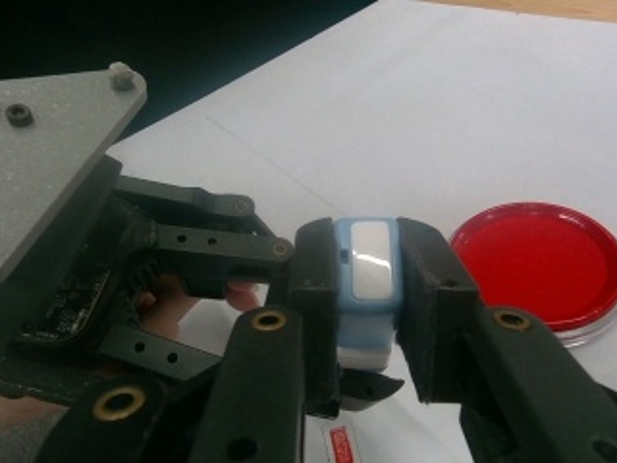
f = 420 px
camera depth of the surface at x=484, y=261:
201 mm
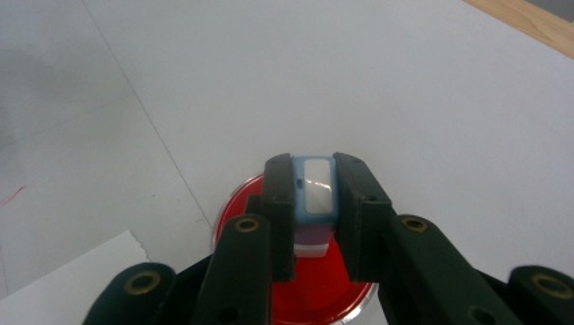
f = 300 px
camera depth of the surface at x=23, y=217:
154 mm
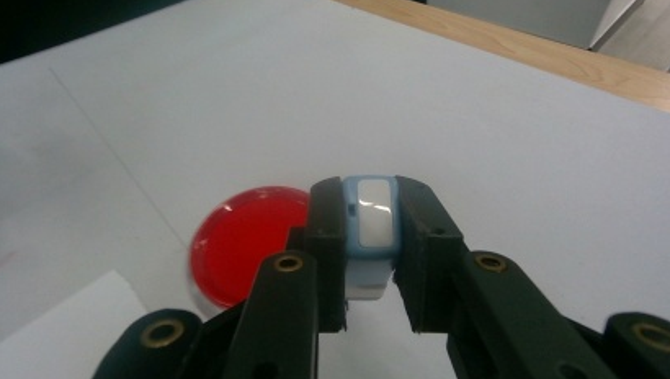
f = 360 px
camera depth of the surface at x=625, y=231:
187 mm
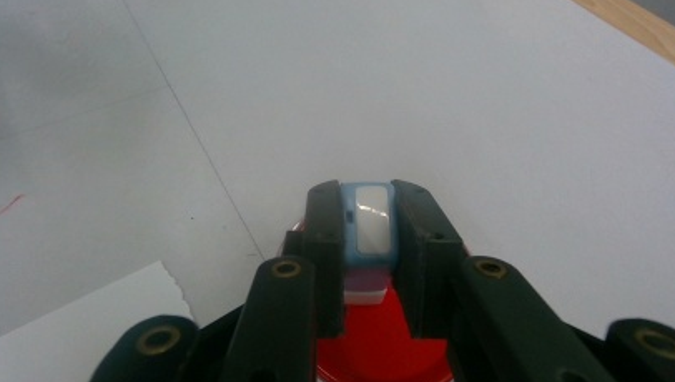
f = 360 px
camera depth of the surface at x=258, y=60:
210 mm
